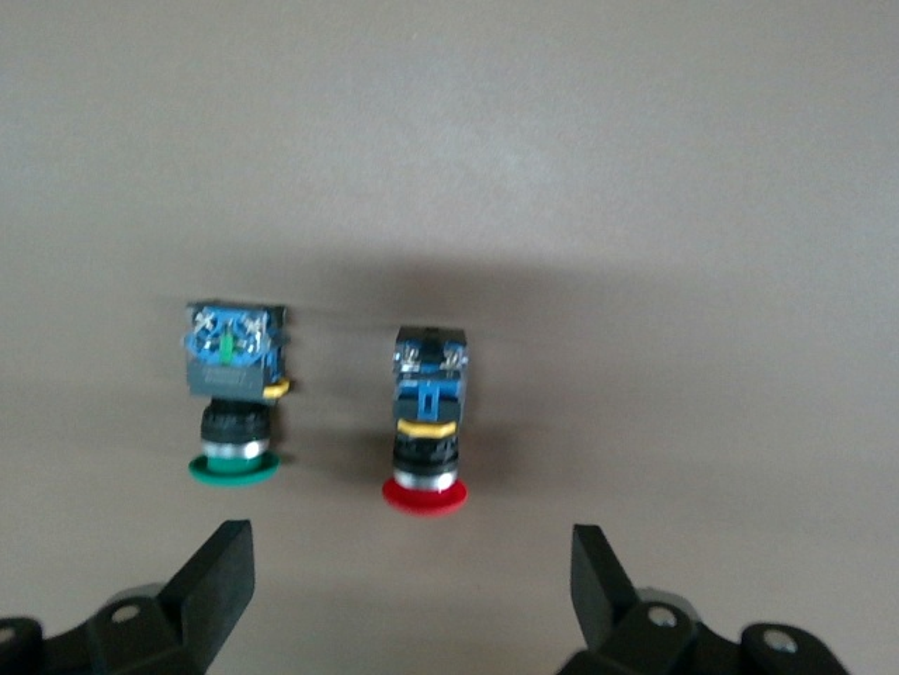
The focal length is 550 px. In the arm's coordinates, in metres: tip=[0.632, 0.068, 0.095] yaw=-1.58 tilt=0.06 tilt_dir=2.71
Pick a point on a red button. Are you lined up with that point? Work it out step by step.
Red button: at (426, 415)
Where the gripper would land: (429, 454)
Gap right in the image ≈ -0.001 m
Gap up in the image ≈ 0.019 m
Image right, in the arm's axes = (cos(yaw), sin(yaw)) = (cos(-1.58), sin(-1.58)) = (-0.009, -1.000)
Image up, in the arm's axes = (-sin(yaw), cos(yaw)) = (1.000, -0.009)
Move = gap right × image right + gap up × image up = -0.001 × (-0.009, -1.000) + 0.019 × (1.000, -0.009) = (0.019, 0.001) m
Goal = tip + move = (0.632, 0.068) + (0.019, 0.001) = (0.651, 0.069) m
Distance to move = √(0.019² + 0.001²) = 0.019 m
Lined up (within 0.02 m)? 0.019 < 0.02, so yes
